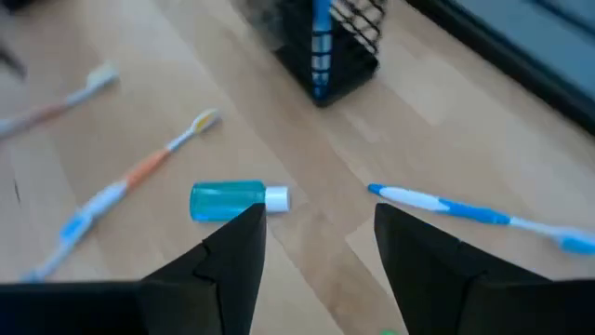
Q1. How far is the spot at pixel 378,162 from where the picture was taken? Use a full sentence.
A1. Relative to the camera, the spot at pixel 378,162 sits at a depth of 0.288 m.

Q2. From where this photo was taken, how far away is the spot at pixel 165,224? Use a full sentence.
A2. Seen from the camera, the spot at pixel 165,224 lies at a depth of 0.286 m.

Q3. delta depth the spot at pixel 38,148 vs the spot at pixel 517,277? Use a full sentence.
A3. The range offset of the spot at pixel 38,148 beyond the spot at pixel 517,277 is 0.273 m.

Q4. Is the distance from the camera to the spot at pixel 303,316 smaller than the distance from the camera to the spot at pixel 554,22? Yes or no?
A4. Yes.

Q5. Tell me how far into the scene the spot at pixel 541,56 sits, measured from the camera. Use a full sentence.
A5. The estimated depth of the spot at pixel 541,56 from the camera is 0.294 m.

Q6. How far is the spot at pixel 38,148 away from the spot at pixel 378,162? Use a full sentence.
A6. Going straight from the spot at pixel 38,148 to the spot at pixel 378,162 covers 0.367 m.

